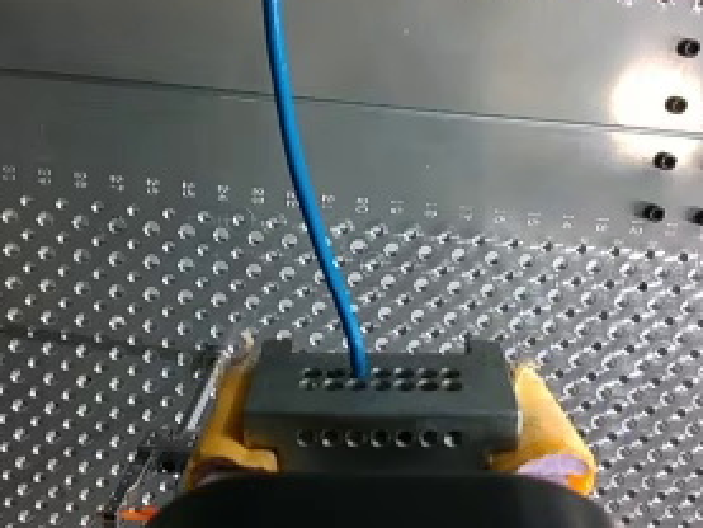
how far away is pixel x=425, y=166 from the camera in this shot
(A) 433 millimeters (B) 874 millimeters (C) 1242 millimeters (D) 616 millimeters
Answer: (A) 433 millimeters
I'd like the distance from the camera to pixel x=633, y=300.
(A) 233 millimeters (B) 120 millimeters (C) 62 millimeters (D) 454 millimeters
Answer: (D) 454 millimeters
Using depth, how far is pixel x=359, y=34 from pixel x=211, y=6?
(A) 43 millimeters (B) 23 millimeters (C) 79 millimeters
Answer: (C) 79 millimeters
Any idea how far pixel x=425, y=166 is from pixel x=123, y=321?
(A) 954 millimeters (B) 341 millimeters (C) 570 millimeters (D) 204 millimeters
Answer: (D) 204 millimeters
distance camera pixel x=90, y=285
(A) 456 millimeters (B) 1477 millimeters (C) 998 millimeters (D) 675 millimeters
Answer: (A) 456 millimeters
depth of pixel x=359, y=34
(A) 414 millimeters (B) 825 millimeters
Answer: (A) 414 millimeters
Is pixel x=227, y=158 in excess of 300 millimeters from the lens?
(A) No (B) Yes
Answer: (B) Yes
